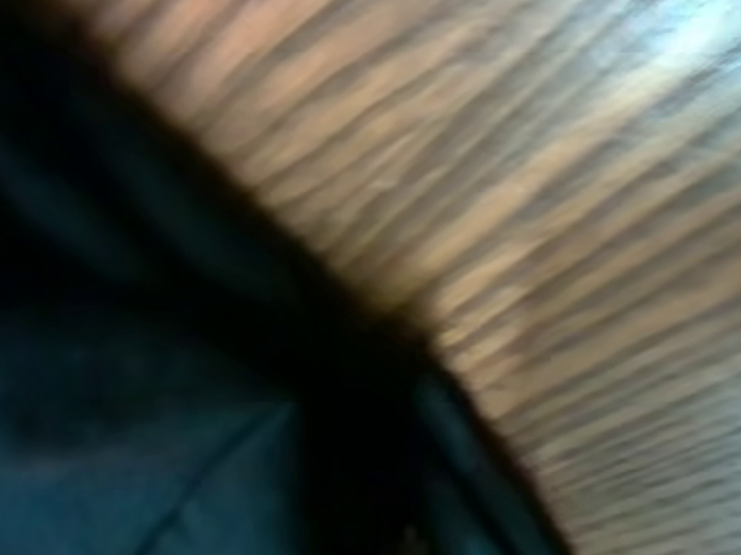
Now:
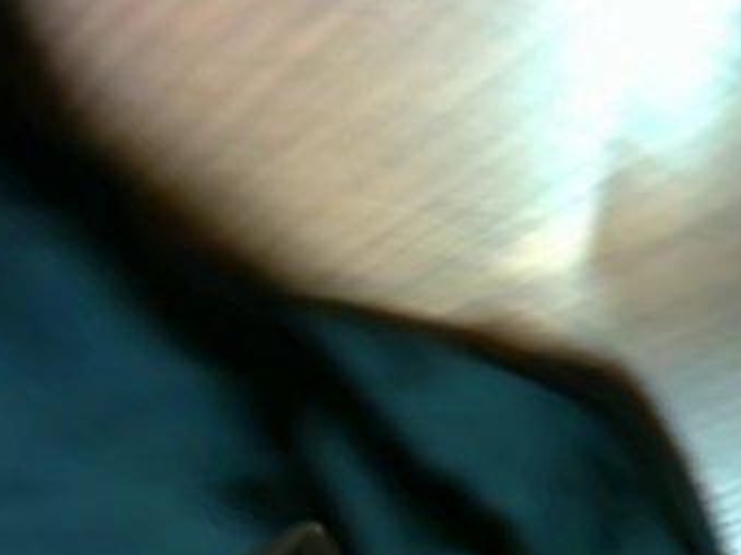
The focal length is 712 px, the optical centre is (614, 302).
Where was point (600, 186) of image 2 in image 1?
out of view
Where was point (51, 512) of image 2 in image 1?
out of view
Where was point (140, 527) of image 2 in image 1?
out of view
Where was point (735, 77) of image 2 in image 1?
out of view
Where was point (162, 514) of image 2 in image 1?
out of view
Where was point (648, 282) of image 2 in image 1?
out of view
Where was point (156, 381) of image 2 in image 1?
out of view
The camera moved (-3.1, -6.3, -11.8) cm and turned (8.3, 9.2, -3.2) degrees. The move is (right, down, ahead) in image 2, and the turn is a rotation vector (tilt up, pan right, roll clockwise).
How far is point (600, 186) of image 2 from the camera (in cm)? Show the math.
Same point in image 1: out of view, so can't triangulate
Depth by eye ~ 17.3 cm
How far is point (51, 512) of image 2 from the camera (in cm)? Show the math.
Same point in image 1: out of view, so can't triangulate
Depth by eye ~ 22.3 cm
